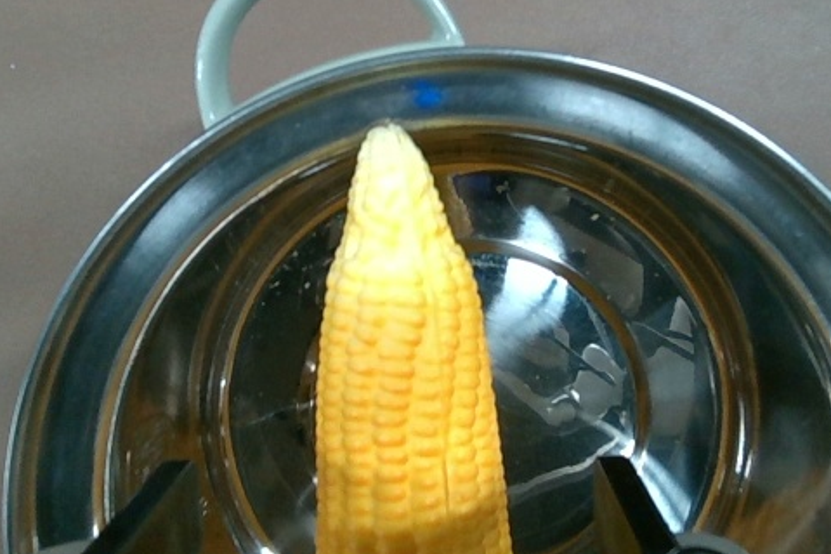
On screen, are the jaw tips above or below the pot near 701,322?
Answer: The jaw tips appear below the pot near 701,322 in the photo.
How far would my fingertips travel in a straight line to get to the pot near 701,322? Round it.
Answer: Around 15 centimetres to the pot near 701,322.
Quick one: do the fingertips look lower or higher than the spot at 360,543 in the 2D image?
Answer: In the 2D image, the fingertips appear higher than the spot at 360,543.
